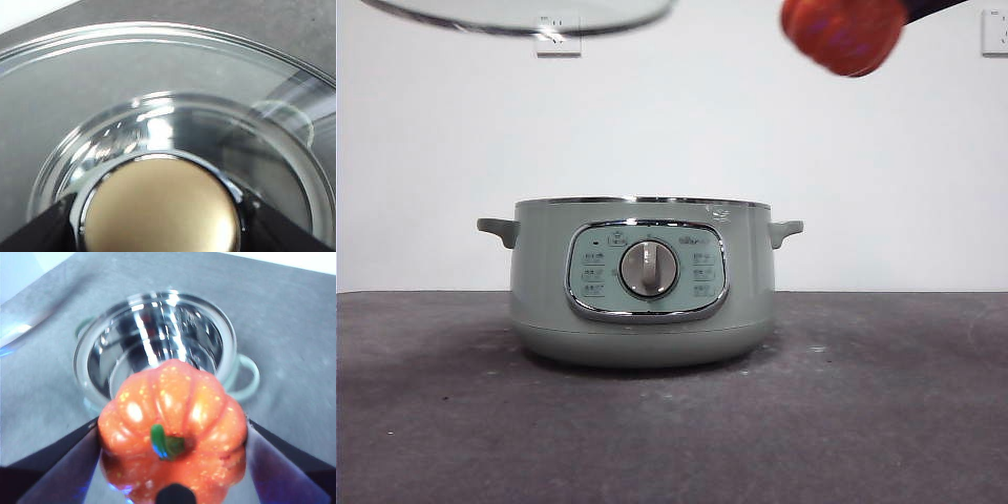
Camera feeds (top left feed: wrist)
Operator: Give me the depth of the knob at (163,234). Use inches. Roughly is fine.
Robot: 4 in
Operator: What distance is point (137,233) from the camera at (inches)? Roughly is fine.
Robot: 4 in
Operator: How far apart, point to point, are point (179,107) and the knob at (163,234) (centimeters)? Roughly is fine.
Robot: 11 cm
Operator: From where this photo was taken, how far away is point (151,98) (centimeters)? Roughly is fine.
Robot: 21 cm
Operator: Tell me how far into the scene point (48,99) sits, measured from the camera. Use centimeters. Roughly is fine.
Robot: 20 cm
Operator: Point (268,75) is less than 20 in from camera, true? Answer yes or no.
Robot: Yes
